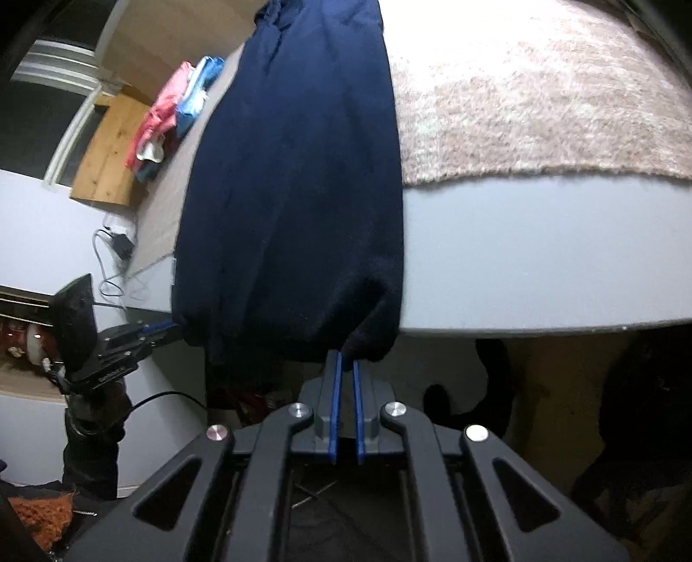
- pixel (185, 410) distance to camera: 78.4 centimetres
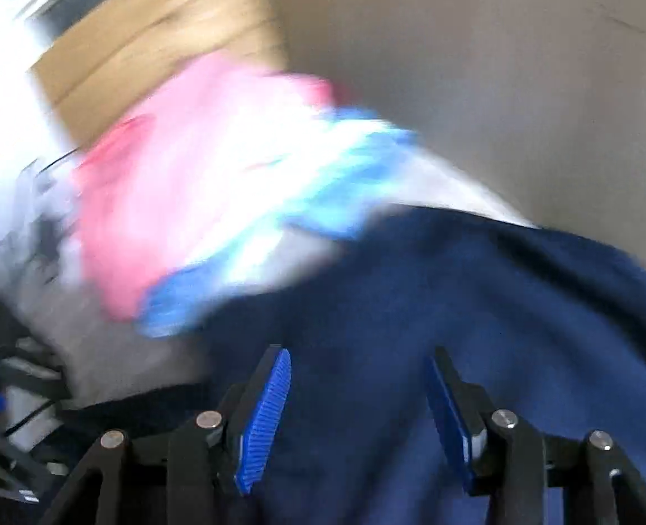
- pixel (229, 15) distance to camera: 39.4 centimetres
